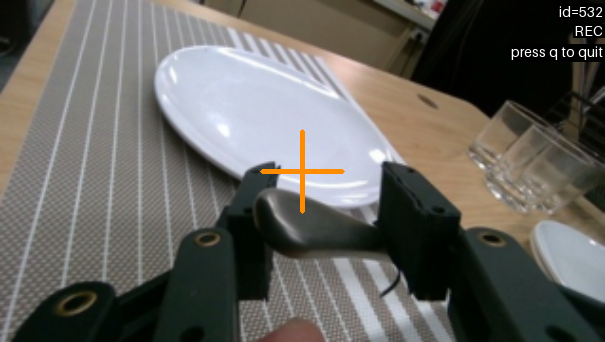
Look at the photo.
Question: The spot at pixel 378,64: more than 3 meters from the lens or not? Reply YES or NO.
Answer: NO

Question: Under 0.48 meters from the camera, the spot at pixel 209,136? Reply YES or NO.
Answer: YES

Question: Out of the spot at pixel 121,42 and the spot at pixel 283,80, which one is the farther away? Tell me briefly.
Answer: The spot at pixel 283,80 is further away.

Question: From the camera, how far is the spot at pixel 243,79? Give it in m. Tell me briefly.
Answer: Roughly 0.290 meters from the viewpoint.

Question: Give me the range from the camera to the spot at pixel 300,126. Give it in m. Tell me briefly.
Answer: Its depth is about 0.281 meters.

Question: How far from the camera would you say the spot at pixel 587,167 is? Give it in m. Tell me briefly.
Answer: 0.320 meters.

